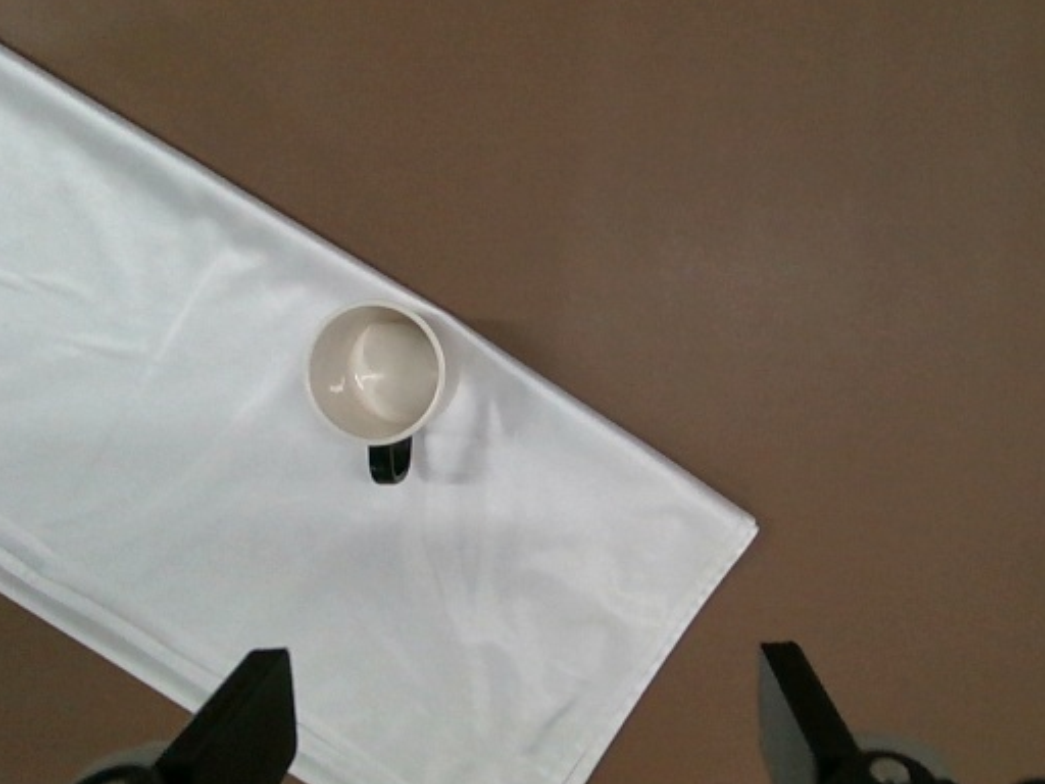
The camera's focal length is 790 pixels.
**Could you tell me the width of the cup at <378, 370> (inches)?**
The estimated width of the cup at <378, 370> is 3.9 in.

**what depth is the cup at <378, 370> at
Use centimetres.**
The distance from the camera to the cup at <378, 370> is 59.7 cm.

